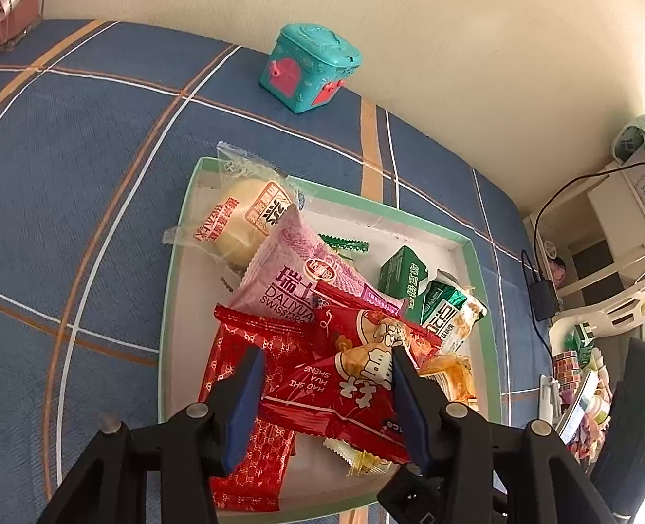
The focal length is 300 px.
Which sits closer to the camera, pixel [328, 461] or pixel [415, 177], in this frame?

pixel [328, 461]

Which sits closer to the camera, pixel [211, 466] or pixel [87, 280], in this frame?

pixel [211, 466]

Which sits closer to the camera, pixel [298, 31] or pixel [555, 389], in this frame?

pixel [298, 31]

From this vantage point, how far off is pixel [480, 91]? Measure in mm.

~378 mm

